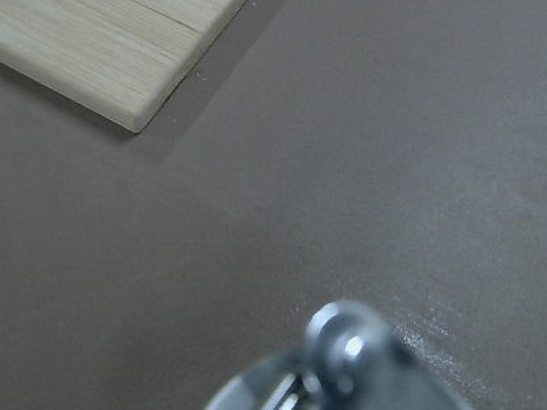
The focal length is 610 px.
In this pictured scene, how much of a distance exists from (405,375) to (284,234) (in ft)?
0.271

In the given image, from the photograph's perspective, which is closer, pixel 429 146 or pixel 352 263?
pixel 352 263

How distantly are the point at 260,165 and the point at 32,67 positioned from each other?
0.424 ft

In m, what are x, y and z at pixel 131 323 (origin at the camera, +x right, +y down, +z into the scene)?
(-0.063, 0.052, 0.271)

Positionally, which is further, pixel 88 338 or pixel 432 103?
pixel 432 103

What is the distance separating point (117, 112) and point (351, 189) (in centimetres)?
12.3

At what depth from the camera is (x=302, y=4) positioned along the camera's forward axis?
1.176ft

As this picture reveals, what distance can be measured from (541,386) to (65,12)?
0.298 m

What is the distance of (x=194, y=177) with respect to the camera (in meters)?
0.304

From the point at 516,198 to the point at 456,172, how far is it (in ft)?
0.105

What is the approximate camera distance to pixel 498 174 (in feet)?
1.046

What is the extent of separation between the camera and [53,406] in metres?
0.254

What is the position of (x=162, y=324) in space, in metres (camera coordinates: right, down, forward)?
(-0.049, 0.053, 0.272)

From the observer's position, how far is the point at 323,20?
35.4cm

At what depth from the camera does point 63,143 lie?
12.05 inches

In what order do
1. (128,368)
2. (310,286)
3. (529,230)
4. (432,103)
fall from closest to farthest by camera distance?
(128,368), (310,286), (529,230), (432,103)

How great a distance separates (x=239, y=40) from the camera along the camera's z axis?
0.343 meters

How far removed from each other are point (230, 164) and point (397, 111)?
97 mm

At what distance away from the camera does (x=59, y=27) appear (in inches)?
12.52

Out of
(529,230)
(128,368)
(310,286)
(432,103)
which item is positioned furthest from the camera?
(432,103)

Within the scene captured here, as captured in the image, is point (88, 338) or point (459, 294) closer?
point (88, 338)

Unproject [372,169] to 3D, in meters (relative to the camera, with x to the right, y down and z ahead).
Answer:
(0.051, -0.018, 0.314)

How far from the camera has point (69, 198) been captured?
294 mm
